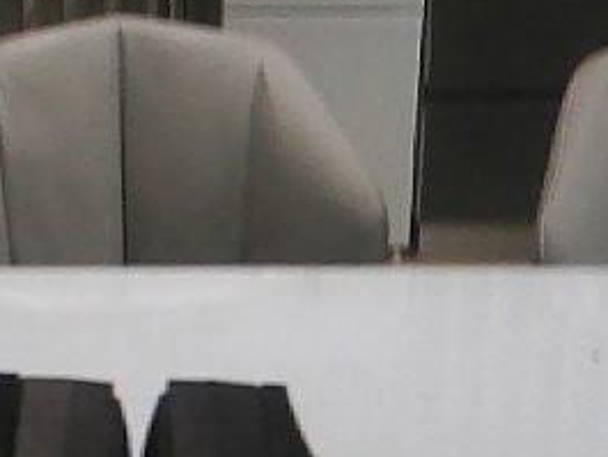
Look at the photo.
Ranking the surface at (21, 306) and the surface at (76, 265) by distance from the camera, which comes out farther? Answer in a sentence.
The surface at (76, 265) is the more distant one.
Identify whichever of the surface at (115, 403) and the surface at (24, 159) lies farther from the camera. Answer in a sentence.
The farther one is the surface at (24, 159).
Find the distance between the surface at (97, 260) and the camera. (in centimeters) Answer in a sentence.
It's 114.6 cm away.
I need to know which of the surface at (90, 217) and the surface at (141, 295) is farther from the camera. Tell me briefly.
the surface at (90, 217)
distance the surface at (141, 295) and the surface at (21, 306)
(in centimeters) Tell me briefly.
9.3 cm or so.
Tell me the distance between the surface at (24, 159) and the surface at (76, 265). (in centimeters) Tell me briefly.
Roughly 12.1 cm in a straight line.
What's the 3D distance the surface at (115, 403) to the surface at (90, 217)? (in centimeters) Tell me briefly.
approx 105.5 cm
